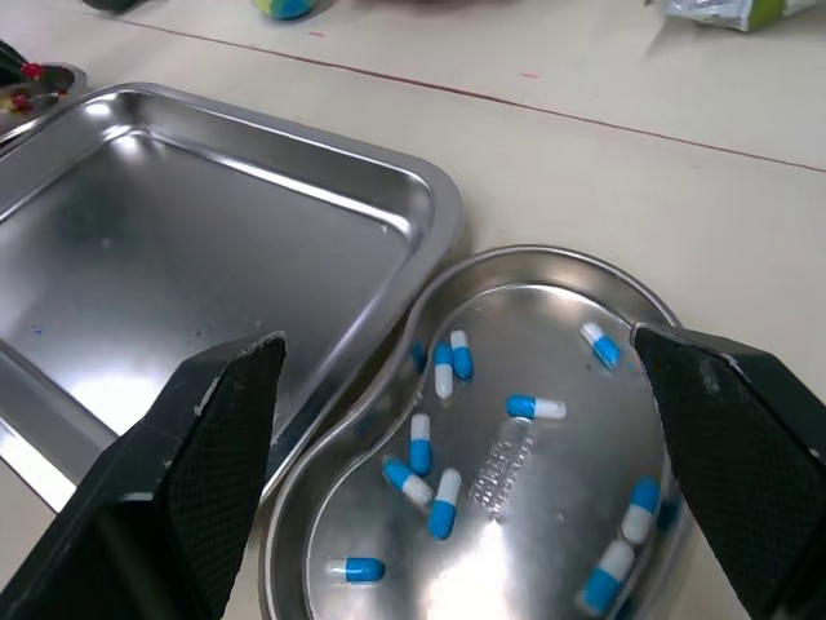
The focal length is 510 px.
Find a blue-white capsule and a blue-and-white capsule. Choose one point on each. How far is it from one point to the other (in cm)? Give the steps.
Blue-white capsule: pixel (462, 361), depth ≈ 19.9 cm
Blue-and-white capsule: pixel (443, 513), depth ≈ 16.8 cm
Offset in the image plane ≈ 4.9 cm
Depth offset = 19.9 - 16.8 = 3.1 cm
Straight-line distance = √(offset in the image plane² + depth offset²) = √(4.9² + 3.1²) = 5.8 cm
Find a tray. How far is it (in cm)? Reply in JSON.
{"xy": [518, 558], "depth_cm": 16.1}
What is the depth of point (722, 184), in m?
0.238
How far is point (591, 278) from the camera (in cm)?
20.3
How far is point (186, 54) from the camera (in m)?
0.408
